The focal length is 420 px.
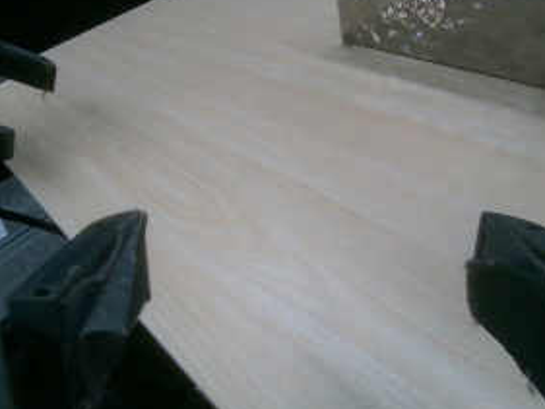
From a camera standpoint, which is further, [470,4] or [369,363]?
[470,4]

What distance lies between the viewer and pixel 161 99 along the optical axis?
1.148 ft

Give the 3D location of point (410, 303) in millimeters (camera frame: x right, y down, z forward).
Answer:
(56, 40, 173)

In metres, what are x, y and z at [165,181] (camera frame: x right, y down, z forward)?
(-0.068, -0.015, 0.268)

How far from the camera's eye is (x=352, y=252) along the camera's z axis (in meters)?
0.20

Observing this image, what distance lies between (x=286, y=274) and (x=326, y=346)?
0.133ft

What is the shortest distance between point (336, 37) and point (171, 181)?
19.9 cm

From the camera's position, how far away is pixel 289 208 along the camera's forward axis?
0.23 metres

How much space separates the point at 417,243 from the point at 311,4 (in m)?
0.32

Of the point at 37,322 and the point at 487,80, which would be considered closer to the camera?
the point at 37,322

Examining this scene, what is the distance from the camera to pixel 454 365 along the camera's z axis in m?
0.15

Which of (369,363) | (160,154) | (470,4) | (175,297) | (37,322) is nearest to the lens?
(37,322)

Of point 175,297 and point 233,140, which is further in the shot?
point 233,140

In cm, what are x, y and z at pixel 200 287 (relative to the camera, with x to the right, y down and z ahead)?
(-3.4, 4.0, 20.2)

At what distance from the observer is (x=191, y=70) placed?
0.38 meters

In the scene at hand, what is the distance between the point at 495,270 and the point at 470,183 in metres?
0.14

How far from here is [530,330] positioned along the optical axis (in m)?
0.08

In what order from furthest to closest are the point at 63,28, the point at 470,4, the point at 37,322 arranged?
the point at 63,28, the point at 470,4, the point at 37,322

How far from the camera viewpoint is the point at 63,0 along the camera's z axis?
3.608 feet

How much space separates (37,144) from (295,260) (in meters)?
0.26

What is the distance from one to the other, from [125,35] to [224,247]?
0.37 m

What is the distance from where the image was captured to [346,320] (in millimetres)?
174

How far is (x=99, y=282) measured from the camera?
0.07 m
